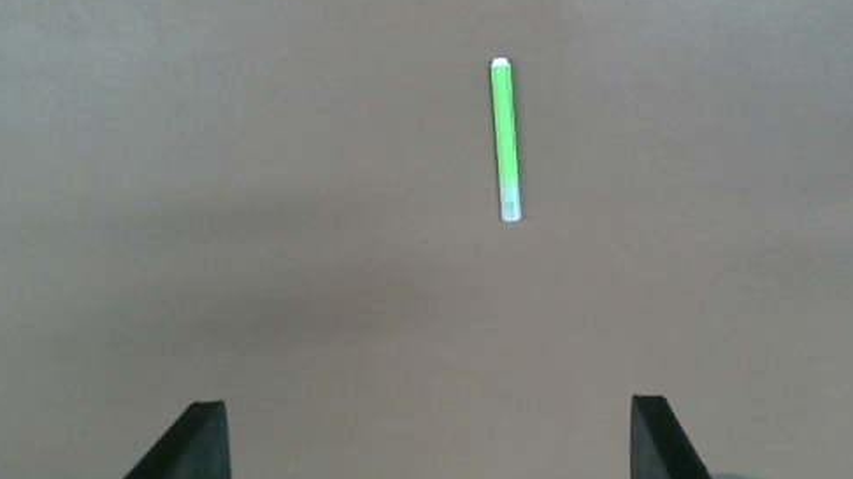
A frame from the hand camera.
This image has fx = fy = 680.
The gripper's vertical error to the light green pen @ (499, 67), expressed in its own frame, is 9.7 centimetres up.
The lateral correction needed for the light green pen is to the right.
The axial distance from the jaws to the light green pen is 39.1 centimetres.
